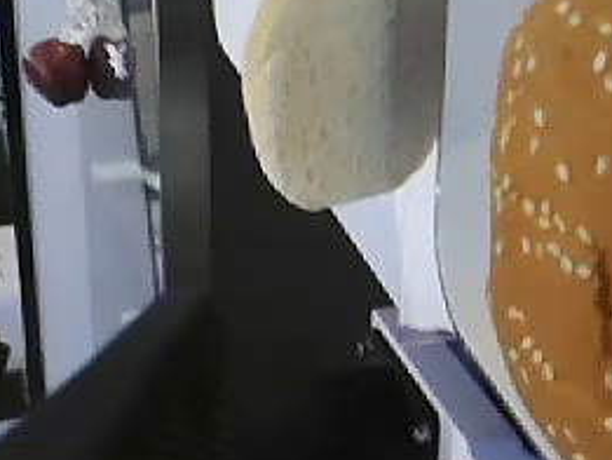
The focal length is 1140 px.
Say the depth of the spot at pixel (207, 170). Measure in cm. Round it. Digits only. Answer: 93
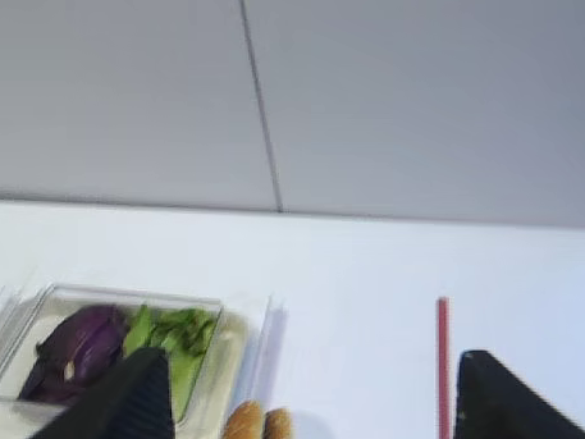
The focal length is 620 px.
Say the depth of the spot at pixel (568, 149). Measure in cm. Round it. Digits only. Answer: 63
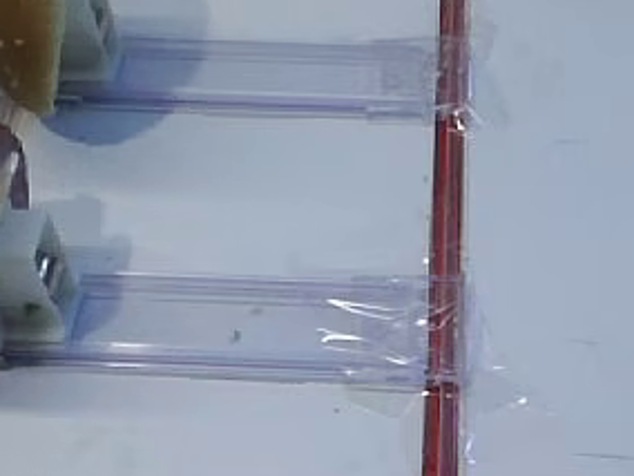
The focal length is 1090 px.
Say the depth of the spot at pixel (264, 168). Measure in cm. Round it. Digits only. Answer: 39
